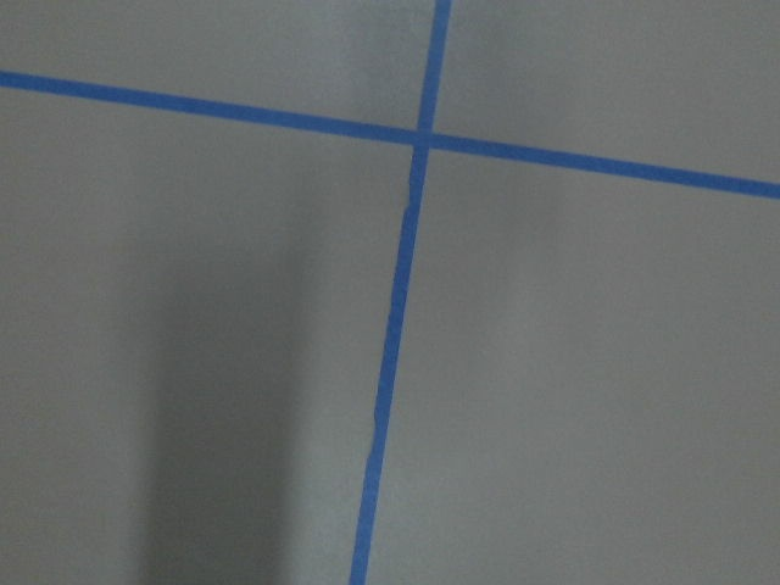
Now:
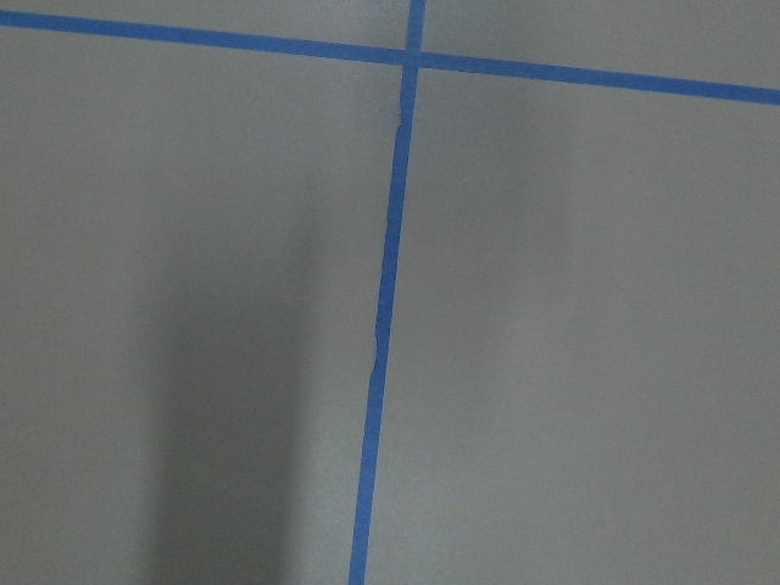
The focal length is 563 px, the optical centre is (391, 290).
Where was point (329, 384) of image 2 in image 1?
[327, 470]
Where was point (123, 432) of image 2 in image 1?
[112, 514]
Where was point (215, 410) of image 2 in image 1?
[208, 493]
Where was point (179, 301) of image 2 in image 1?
[175, 380]
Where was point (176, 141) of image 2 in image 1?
[177, 215]
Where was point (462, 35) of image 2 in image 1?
[474, 118]
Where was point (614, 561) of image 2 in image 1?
out of view
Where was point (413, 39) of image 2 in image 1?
[425, 120]
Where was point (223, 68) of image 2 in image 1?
[229, 141]
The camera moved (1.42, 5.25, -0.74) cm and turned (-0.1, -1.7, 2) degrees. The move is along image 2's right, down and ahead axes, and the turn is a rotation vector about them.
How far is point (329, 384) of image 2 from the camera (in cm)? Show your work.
In image 1: (327, 470)
Lens distortion: small
Corrected for the turn = (327, 470) rotated by (0.1, 1.7, -2) degrees = (350, 470)
Disparity in y = 470 - 384 = 86 px
Pixels from centre = 470 - 290 = 180 px
Depth = (focal length × move down - pixels from centre × move ahead) / disparity = (563 × 5.25 - 180 × (-0.74)) / 86 = (2955.75 - (-133.2)) / 86 = 3088.95 / 86 = 35.9 cm
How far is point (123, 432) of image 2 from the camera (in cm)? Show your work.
In image 1: (112, 514)
Lens distortion: small
Corrected for the turn = (112, 514) rotated by (0.1, 1.7, -2) degrees = (140, 519)
Disparity in y = 519 - 432 = 87 px
Pixels from centre = 519 - 290 = 229 px
Depth = (focal length × move down - pixels from centre × move ahead) / disparity = (563 × 5.25 - 229 × (-0.74)) / 87 = (2955.75 - (-169.46)) / 87 = 3125.21 / 87 = 35.9 cm
